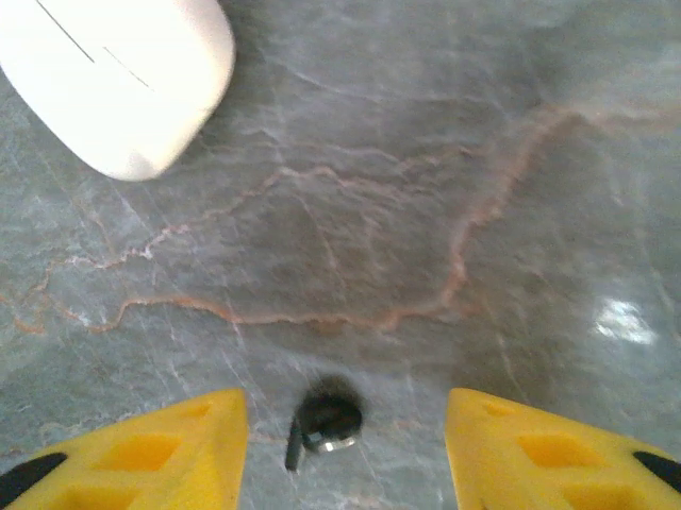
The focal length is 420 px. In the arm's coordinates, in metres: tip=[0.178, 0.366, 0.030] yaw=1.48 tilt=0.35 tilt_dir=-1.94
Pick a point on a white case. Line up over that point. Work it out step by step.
White case: pixel (116, 74)
Where the gripper would land: (364, 372)
Offset right in the image ≈ -0.041 m
Offset up in the image ≈ 0.070 m
Image right, in the arm's axes = (cos(yaw), sin(yaw)) = (cos(1.48), sin(1.48)) = (0.091, 0.996)
Image up, in the arm's axes = (-sin(yaw), cos(yaw)) = (-0.996, 0.091)
Move = offset right × image right + offset up × image up = -0.041 × (0.091, 0.996) + 0.070 × (-0.996, 0.091) = (-0.073, -0.034) m
Target = tip + move = (0.178, 0.366) + (-0.073, -0.034) = (0.105, 0.332) m
Distance to move = √((-0.073)² + (-0.034)²) = 0.081 m
Lined up already (within 0.02 m)? 0.081 ≥ 0.02, so no
